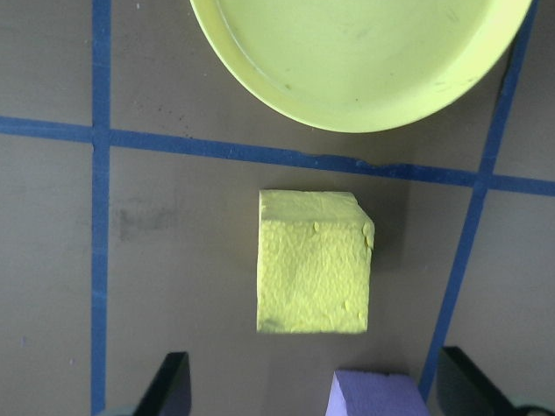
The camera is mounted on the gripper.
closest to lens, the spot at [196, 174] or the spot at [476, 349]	The spot at [196, 174].
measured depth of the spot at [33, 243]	10 inches.
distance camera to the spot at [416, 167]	10 inches.
